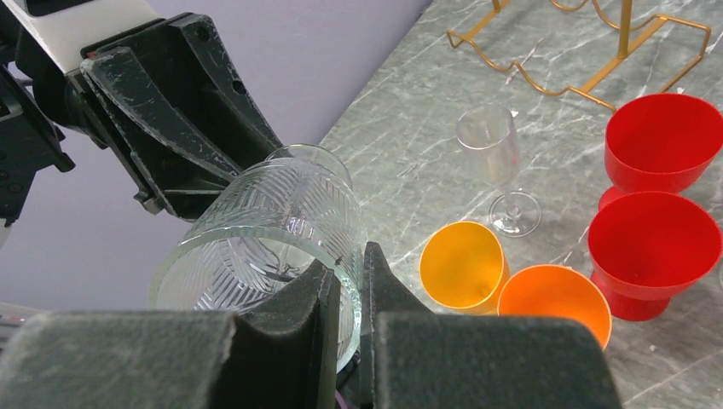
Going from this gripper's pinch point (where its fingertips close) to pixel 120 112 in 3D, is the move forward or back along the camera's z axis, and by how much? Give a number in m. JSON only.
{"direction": "forward", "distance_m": 0.030}

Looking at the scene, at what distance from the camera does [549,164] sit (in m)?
0.526

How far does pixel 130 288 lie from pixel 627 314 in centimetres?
76.8

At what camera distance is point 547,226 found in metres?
0.490

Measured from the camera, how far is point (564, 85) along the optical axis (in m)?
0.568

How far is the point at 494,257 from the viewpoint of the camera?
39.4cm

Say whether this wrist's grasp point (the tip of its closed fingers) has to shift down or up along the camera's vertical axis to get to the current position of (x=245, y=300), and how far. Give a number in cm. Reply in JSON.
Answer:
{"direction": "down", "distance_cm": 2.2}

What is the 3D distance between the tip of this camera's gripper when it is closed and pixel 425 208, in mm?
449

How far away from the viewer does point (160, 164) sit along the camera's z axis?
204 mm

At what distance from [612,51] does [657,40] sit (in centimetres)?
5.5

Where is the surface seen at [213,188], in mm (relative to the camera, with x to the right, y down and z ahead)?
(-89, -8, 212)

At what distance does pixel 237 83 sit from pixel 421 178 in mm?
433

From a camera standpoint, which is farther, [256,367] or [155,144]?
[155,144]

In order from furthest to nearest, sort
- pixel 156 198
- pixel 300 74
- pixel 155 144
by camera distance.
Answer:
pixel 300 74 → pixel 156 198 → pixel 155 144

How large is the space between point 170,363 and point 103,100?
19.1 centimetres

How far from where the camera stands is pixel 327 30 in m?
0.699

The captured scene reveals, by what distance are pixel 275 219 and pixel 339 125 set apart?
67.3cm

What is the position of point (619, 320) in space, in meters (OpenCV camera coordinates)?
(0.281, 0.132, 0.410)

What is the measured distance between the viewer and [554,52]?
604mm

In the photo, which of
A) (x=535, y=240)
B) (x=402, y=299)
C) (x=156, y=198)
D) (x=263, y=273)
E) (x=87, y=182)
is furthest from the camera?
(x=87, y=182)

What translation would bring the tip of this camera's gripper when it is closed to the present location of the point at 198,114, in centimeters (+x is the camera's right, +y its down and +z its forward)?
(-9.4, -7.0, 6.6)

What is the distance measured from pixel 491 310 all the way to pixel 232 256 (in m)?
0.274

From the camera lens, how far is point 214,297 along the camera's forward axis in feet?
0.480

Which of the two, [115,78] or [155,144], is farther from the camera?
[155,144]

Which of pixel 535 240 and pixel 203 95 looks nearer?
pixel 203 95

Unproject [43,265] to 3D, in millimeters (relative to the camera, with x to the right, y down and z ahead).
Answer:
(-496, 96, 558)

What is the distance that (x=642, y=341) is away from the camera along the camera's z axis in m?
0.392
